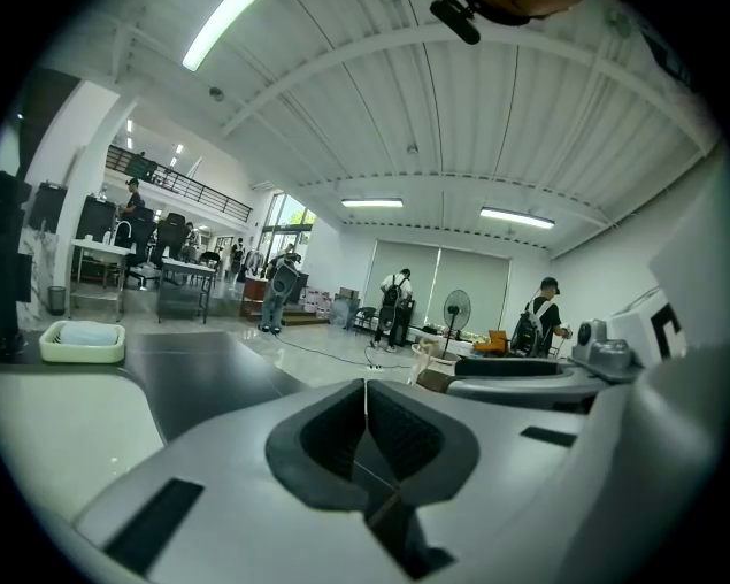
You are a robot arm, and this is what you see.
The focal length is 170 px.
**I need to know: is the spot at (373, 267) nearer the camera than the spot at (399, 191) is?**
no

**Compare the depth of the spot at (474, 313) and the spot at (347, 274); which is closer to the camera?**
the spot at (474, 313)

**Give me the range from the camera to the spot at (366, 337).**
4.12m

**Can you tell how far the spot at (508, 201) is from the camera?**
2.09m

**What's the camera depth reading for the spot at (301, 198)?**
3.56m

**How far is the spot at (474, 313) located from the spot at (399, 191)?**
3.26m

